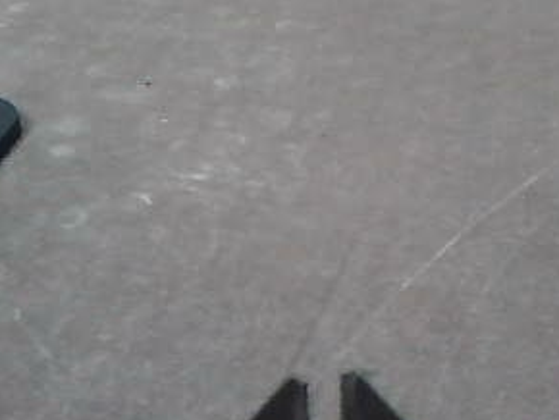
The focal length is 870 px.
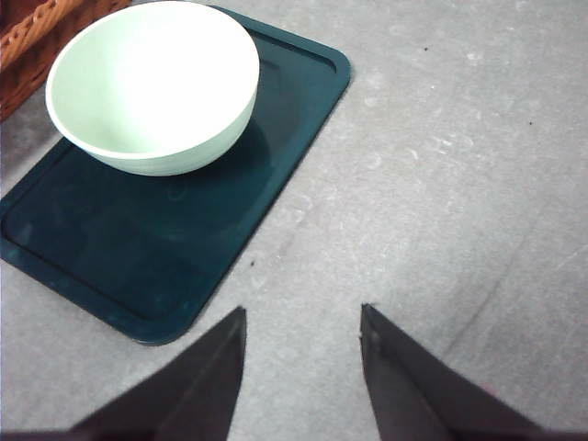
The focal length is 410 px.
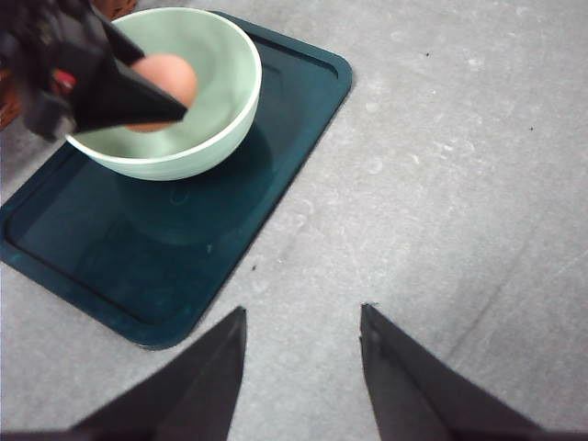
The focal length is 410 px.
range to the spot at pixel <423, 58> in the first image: 50.1 cm
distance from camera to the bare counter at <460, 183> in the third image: 30.2 cm
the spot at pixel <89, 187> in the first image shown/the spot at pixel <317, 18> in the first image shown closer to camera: the spot at pixel <89, 187> in the first image shown
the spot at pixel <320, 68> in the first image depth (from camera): 48.7 cm
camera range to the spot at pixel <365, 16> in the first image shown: 55.4 cm
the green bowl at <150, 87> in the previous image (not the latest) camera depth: 31.4 cm
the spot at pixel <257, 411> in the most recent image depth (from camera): 23.5 cm
